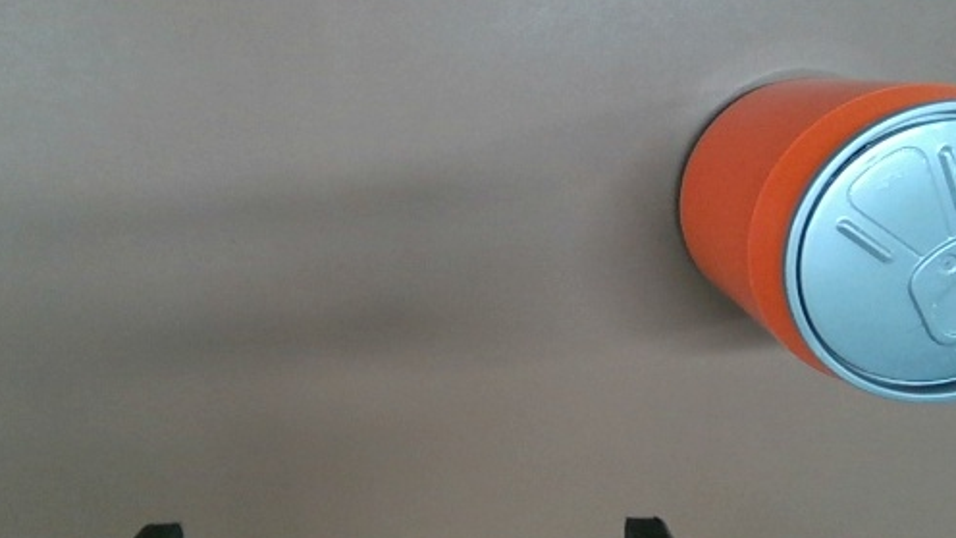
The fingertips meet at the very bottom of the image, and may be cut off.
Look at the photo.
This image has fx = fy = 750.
<question>Would you say the end effector should go up or down, in its camera view, to point directly at the grey pull-tab lid? Tell me briefly.</question>
<answer>Up, in its own frame.</answer>
<question>By how much, and which way, is the grey pull-tab lid off to the side of the gripper? Answer in inches. Tell me briefly.</question>
<answer>Roughly 10.3 inches right.</answer>
<question>Looking at the image, how far left or right of the fingertips is the orange can? Answer in inches. Answer in a sentence.</question>
<answer>My estimate is 9.4 inches right.</answer>
<question>Along the approach axis only, how far from the fingertips to the orange can? Answer in inches. Tell me briefly.</question>
<answer>9.2 inches more.</answer>
<question>Measured only along the gripper's pointing direction, how far away from the fingertips is the grey pull-tab lid? Answer in inches. Tell me briefly.</question>
<answer>9.1 inches in the pointing direction.</answer>
